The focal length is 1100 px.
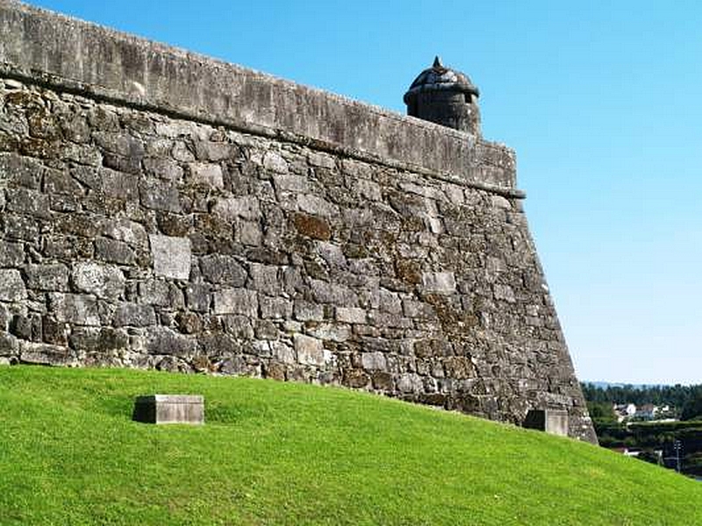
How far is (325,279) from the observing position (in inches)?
494

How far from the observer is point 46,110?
10.5 m

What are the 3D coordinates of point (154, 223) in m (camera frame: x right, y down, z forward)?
(-1.97, -0.39, 11.11)

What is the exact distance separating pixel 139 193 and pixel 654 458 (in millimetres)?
64825

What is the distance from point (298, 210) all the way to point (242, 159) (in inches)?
35.2

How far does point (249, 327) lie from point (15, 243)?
2.73m

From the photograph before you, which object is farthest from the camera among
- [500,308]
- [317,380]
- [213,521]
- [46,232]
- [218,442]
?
[500,308]

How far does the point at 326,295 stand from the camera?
40.9 feet

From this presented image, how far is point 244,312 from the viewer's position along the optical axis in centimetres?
1159

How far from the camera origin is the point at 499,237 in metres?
15.4

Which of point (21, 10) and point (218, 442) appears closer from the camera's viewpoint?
point (218, 442)

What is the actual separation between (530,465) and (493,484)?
1.19 m

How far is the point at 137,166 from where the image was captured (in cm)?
1114

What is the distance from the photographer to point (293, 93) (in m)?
12.9

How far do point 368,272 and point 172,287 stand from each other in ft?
9.53

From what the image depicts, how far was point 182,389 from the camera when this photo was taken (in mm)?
9328

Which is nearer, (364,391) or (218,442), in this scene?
(218,442)

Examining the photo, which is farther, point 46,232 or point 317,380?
point 317,380

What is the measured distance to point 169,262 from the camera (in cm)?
1110

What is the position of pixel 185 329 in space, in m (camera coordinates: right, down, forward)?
(-1.66, 0.66, 11.05)

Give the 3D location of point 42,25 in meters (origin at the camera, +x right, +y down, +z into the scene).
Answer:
(-2.97, -2.28, 10.62)

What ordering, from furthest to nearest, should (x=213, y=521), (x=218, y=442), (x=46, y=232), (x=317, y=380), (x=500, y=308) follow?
(x=500, y=308), (x=317, y=380), (x=46, y=232), (x=218, y=442), (x=213, y=521)

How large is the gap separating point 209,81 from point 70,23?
1769mm
